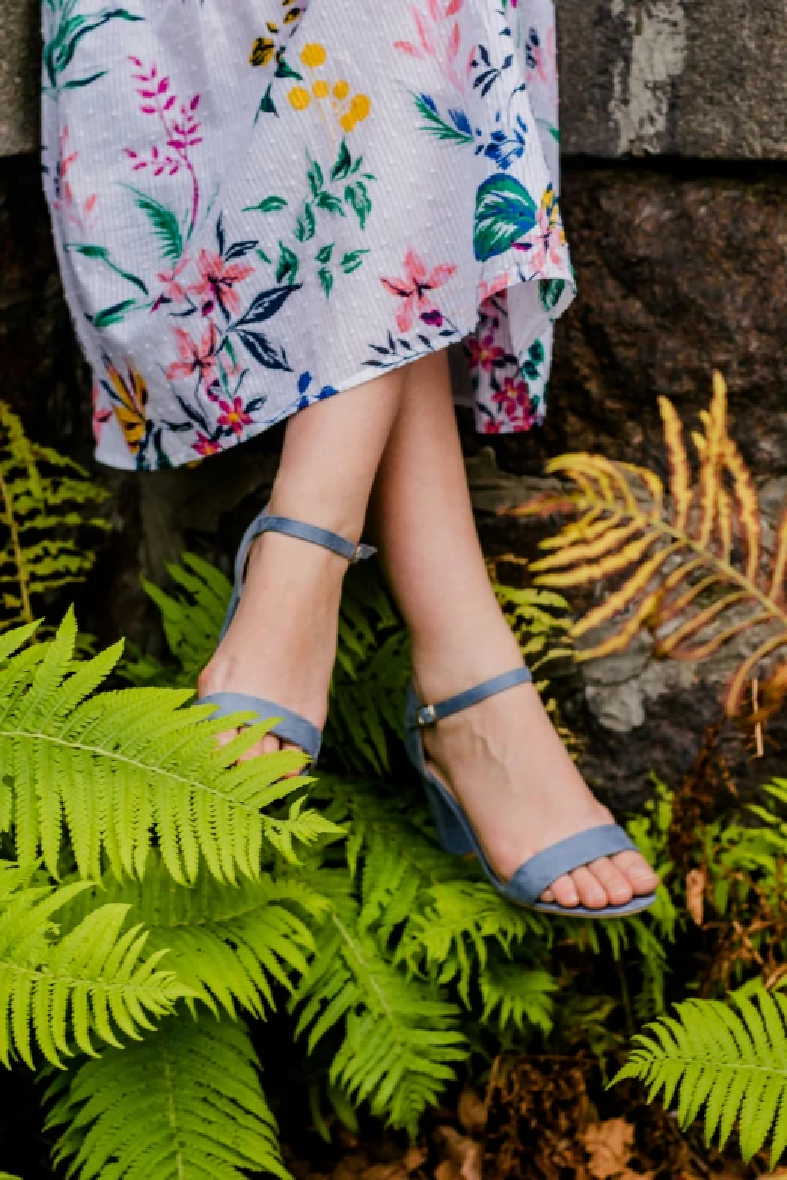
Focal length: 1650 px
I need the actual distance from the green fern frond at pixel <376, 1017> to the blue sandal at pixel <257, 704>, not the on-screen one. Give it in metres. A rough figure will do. The green fern frond at pixel <376, 1017> and the blue sandal at pixel <257, 704> sit about 0.23 m from each other.
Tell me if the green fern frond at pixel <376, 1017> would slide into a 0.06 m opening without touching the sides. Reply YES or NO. NO
